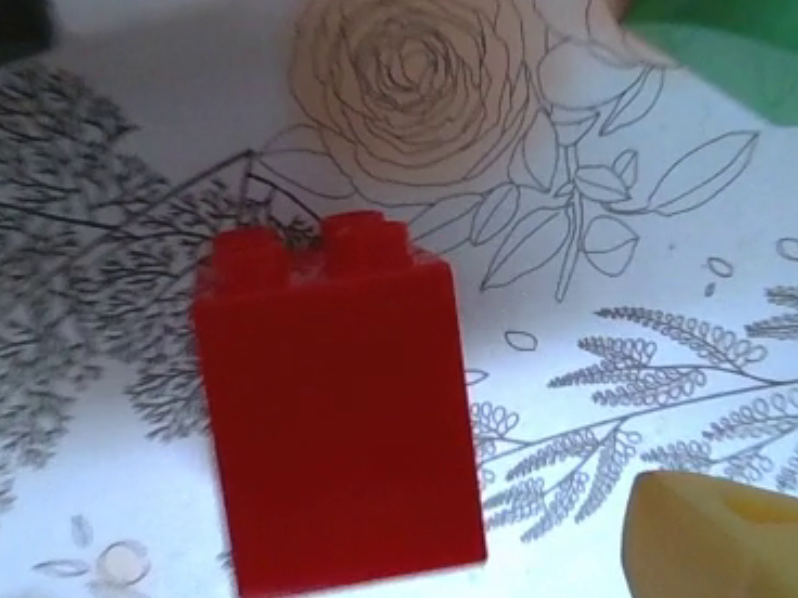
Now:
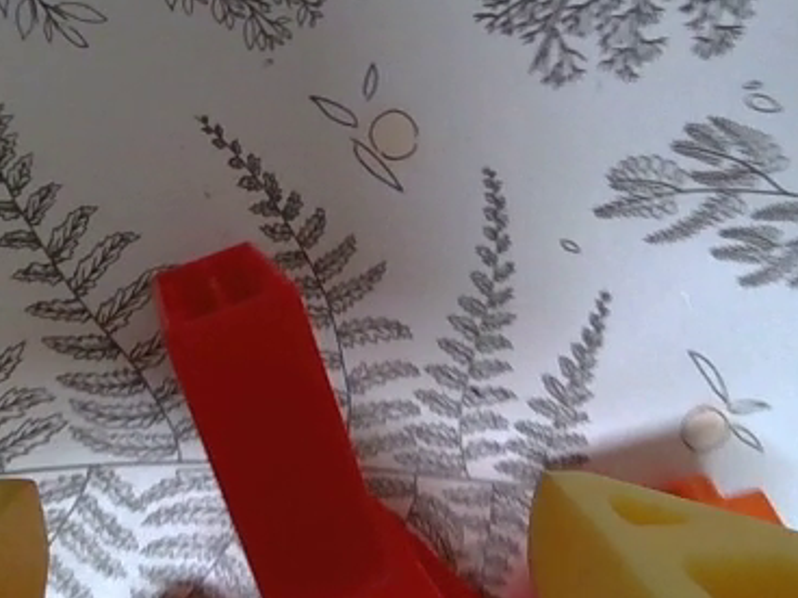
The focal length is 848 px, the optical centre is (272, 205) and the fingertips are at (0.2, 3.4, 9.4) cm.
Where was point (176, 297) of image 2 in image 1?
out of view
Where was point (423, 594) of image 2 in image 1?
out of view
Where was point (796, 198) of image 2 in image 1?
[543, 443]
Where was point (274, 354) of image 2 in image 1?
out of view
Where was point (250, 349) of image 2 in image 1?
out of view
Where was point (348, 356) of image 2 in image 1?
out of view
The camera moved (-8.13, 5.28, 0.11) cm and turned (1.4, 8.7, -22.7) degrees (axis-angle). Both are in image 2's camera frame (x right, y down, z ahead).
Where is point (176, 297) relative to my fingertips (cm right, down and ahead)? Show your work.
Same point in image 1: out of view, so can't triangulate
Depth ≈ 10.5 cm
Right of the camera = (x - centre x) * depth / focal length = (176 - 272) * 10.5 / 848 = -1.2 cm
Down from the camera = (y - centre y) * depth / focal length = (297 - 205) * 10.5 / 848 = 1.1 cm
Offset = (right, down, depth) - fingertips = (-1.2, 1.1, 10.5) - (0.2, 3.4, 9.4) = (-1.4, -2.3, 1.1) cm
Would closing now pinch that exact spot? no
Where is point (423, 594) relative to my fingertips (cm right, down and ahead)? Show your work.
Same point in image 1: out of view, so can't triangulate
Depth ≈ 10.4 cm
Right of the camera = (x - centre x) * depth / focal length = (423 - 272) * 10.4 / 848 = 1.9 cm
Down from the camera = (y - centre y) * depth / focal length = (594 - 205) * 10.4 / 848 = 4.8 cm
Offset = (right, down, depth) - fingertips = (1.9, 4.8, 10.4) - (0.2, 3.4, 9.4) = (1.7, 1.4, 1.0) cm
Would closing now pinch that exact spot? maybe
